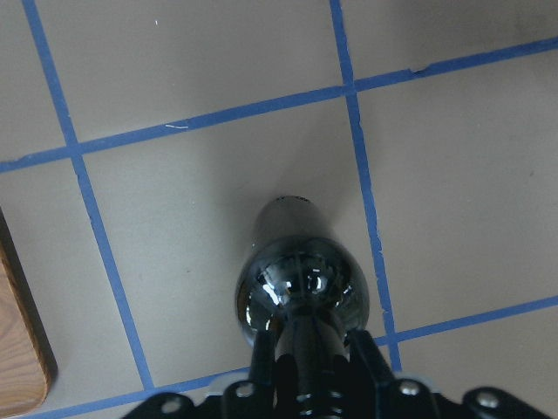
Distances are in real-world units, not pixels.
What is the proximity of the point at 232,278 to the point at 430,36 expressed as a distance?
0.884 feet

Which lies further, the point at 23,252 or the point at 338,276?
the point at 23,252

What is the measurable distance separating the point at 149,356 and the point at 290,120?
0.836 feet

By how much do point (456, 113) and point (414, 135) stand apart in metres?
0.040

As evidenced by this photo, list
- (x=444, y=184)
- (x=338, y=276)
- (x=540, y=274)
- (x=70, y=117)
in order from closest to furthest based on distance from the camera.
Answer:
(x=338, y=276), (x=70, y=117), (x=444, y=184), (x=540, y=274)

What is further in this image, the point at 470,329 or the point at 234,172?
the point at 470,329

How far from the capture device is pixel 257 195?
35.8 centimetres

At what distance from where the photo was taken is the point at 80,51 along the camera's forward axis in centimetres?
32.7

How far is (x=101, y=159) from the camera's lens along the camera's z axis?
34.5cm

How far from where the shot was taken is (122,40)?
32.7 centimetres

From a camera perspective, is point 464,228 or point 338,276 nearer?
point 338,276

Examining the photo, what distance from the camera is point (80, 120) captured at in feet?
1.110

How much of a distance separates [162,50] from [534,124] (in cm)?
32.5

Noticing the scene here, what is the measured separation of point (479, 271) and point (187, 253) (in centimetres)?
27.1

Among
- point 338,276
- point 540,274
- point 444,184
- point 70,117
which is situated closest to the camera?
point 338,276

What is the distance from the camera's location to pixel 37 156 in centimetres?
34.2

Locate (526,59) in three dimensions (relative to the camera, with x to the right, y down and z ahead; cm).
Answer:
(20.5, -12.8, 34.6)

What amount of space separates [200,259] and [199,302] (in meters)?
0.041

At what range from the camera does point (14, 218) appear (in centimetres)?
35.2

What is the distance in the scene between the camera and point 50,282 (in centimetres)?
36.5

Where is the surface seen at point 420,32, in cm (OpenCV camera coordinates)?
(11.2, -14.6, 33.7)

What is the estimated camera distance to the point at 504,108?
13.94 inches

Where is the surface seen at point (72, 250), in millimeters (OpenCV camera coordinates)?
(-188, 36, 360)
